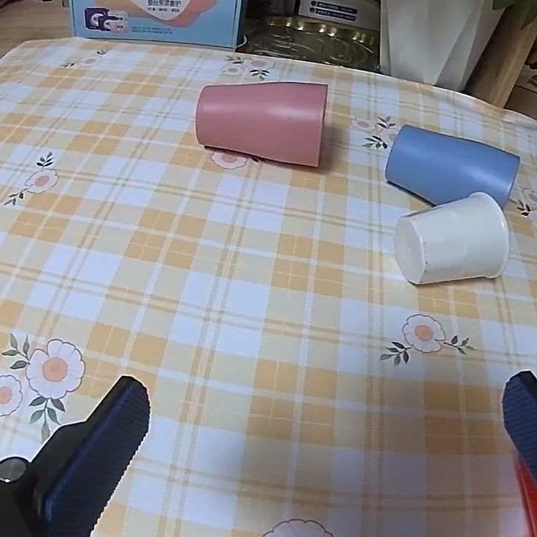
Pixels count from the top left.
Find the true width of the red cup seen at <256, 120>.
Roughly 6.0cm.
